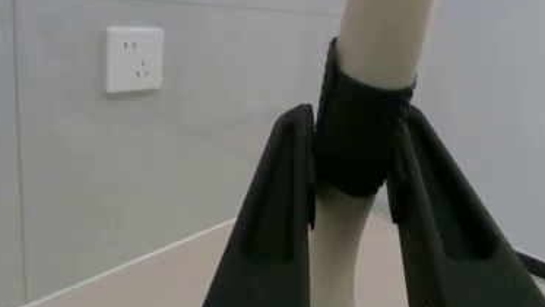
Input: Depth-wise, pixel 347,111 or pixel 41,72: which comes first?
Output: Pixel 347,111.
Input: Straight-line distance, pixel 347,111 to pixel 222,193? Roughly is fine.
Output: 839 mm.
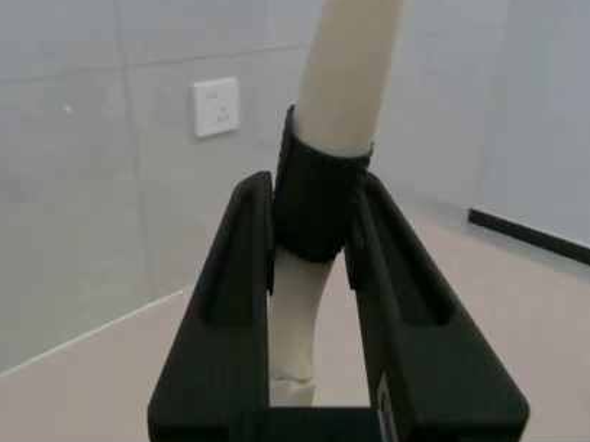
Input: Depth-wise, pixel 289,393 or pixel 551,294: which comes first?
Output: Pixel 289,393.
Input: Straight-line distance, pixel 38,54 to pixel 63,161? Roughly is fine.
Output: 138 mm.
